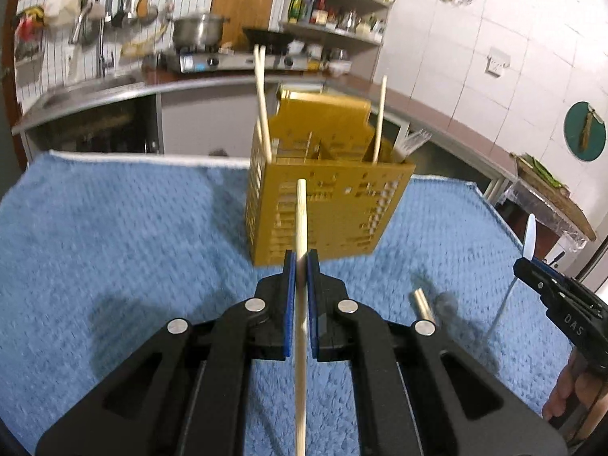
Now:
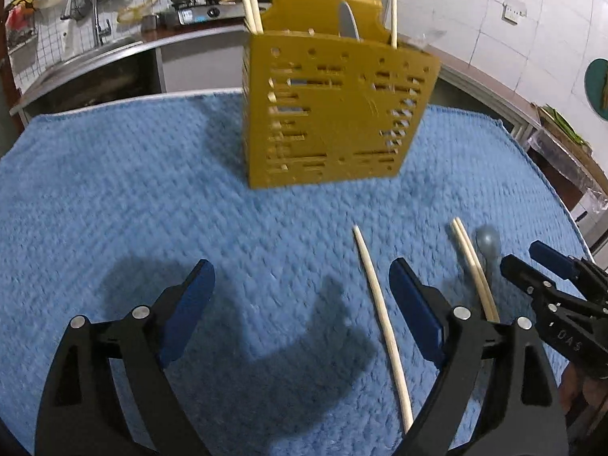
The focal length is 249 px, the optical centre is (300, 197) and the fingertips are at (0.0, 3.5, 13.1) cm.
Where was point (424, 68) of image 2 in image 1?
[400, 175]
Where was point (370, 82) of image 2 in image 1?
[354, 191]
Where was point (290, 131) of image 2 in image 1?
[289, 228]
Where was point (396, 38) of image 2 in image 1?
[380, 137]
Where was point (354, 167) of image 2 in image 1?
[337, 250]
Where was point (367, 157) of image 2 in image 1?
[348, 243]
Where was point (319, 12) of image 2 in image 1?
[317, 117]
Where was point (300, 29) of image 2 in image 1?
[301, 133]
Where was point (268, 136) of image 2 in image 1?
[272, 231]
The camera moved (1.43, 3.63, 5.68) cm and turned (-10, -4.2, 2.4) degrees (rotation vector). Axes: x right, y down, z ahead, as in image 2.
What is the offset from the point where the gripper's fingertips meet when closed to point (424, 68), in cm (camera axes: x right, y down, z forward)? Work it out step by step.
Same point in image 1: (400, 175)
Lens distortion: too large to triangulate
Estimated depth ≈ 16.0 cm
Right of the camera ≈ 9.9 cm
Down from the camera ≈ -10.2 cm
From the fingertips = (right, down, depth) - fingertips = (9.9, -10.2, 16.0) - (0.0, 3.5, 13.1) = (9.9, -13.7, 2.9) cm
Between the fingers? no
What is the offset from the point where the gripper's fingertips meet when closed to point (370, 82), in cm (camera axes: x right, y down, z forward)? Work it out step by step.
Same point in image 1: (354, 191)
Lens distortion: too large to triangulate
Estimated depth ≈ 15.9 cm
Right of the camera ≈ 5.0 cm
Down from the camera ≈ -8.2 cm
From the fingertips = (right, down, depth) - fingertips = (5.0, -8.2, 15.9) - (0.0, 3.5, 13.1) = (5.0, -11.7, 2.8) cm
Between the fingers? no
